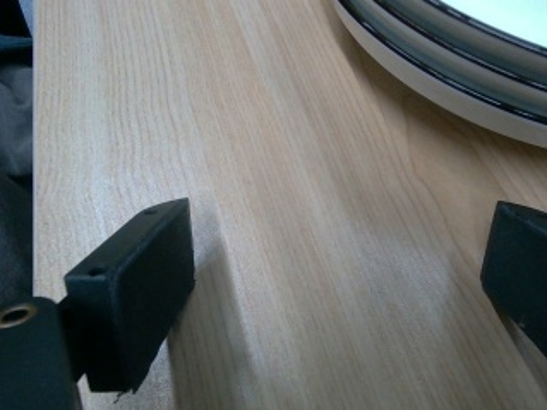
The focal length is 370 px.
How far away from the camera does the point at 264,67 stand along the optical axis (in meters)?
0.138

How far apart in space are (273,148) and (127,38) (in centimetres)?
8.0

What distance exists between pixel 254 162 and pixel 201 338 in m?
0.054

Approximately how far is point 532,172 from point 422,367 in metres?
0.071

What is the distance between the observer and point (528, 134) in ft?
0.285

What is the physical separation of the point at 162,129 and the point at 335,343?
0.087 m

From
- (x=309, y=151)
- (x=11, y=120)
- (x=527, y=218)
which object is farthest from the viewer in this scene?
(x=11, y=120)

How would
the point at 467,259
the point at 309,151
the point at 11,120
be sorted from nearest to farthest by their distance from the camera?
the point at 467,259 < the point at 309,151 < the point at 11,120

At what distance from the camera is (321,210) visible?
10.9cm

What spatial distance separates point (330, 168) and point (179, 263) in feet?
0.185

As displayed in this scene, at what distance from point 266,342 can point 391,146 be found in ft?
0.232

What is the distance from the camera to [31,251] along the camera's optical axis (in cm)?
15.8

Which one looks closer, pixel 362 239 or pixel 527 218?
pixel 527 218

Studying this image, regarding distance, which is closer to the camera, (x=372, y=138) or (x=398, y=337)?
(x=398, y=337)

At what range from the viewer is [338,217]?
0.353 ft

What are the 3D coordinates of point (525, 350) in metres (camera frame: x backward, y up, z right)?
(-0.087, -0.036, 0.062)

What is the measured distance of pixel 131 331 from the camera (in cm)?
6.5

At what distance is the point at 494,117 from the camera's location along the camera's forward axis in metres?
0.087

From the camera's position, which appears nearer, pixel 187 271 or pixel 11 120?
pixel 187 271

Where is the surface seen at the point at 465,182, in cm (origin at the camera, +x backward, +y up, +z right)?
(-11.0, 0.7, 5.9)

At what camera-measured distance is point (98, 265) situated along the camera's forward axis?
0.063 metres

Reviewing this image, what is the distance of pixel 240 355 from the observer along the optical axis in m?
0.092

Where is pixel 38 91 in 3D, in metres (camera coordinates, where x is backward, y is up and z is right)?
(-0.140, 0.041, -0.084)
